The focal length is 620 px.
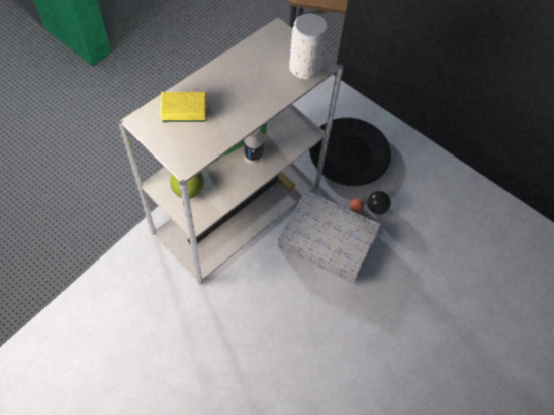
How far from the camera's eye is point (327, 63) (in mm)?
1330

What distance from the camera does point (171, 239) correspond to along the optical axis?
165.3 cm

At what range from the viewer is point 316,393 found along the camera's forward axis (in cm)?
148.2

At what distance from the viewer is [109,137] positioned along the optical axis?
2.821 meters

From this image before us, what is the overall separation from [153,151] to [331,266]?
0.607 meters

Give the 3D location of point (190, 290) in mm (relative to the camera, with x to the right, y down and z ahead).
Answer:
(-222, 212, 1595)

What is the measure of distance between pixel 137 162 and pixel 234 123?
1613 mm

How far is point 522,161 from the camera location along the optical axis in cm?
185.8

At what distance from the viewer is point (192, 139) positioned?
1.219 metres

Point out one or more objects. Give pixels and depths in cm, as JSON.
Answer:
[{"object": "box", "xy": [329, 235], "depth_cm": 161.9}, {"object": "sponge", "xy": [183, 106], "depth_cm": 122.3}, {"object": "bottle", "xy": [254, 147], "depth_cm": 142.9}, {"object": "ball", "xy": [379, 202], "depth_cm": 167.2}]

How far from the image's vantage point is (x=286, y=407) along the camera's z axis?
1.463 metres

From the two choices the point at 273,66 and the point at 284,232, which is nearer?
the point at 273,66

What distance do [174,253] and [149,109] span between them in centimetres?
49.9

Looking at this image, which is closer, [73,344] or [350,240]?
[73,344]

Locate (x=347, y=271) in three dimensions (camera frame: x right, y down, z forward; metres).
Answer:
(0.179, 0.162, 1.578)

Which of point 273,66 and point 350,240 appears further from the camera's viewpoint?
point 350,240

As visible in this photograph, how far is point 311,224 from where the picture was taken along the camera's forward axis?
1633 mm

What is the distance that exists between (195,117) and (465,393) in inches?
36.29
